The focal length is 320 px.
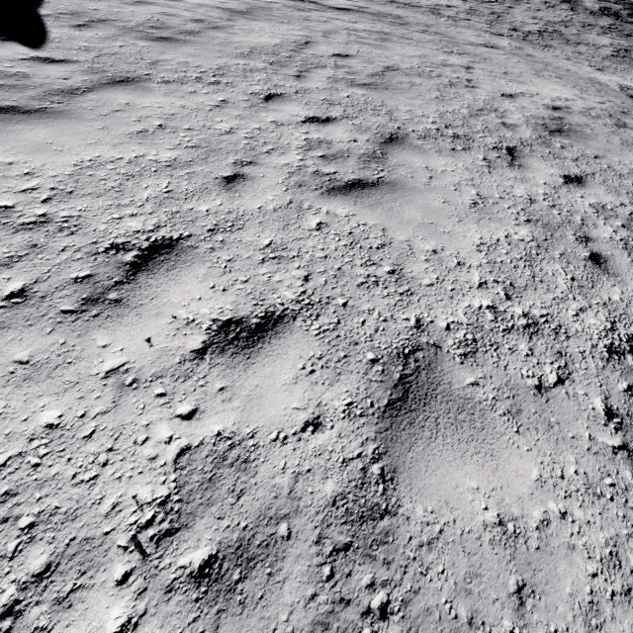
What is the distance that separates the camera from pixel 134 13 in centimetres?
690

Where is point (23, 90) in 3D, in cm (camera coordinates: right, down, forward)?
(-368, -283, 397)

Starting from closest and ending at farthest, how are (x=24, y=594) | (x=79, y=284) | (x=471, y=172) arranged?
(x=24, y=594)
(x=79, y=284)
(x=471, y=172)

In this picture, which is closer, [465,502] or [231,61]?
[465,502]

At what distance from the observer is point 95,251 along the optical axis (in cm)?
242

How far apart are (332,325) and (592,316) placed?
8.09ft

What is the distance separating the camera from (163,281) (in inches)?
91.7

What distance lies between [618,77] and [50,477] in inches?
1221

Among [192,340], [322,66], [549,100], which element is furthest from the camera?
[549,100]

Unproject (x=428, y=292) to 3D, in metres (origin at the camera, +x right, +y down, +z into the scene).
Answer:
(0.96, -0.21, 2.71)

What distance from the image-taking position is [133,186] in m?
3.03

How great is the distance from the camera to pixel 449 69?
862cm

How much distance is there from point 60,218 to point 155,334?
4.98 ft

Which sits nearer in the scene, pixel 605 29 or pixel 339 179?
pixel 339 179

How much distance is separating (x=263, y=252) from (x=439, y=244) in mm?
1779

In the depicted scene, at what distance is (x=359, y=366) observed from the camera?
2115 millimetres

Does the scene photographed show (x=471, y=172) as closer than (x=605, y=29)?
Yes

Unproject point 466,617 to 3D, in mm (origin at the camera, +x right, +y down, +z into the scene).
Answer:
(659, 1325, 1393)

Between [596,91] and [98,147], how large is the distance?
58.9 feet

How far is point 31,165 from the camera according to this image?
3006mm

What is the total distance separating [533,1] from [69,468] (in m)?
43.5

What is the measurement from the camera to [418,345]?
2.32 m

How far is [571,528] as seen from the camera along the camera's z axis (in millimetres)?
1711
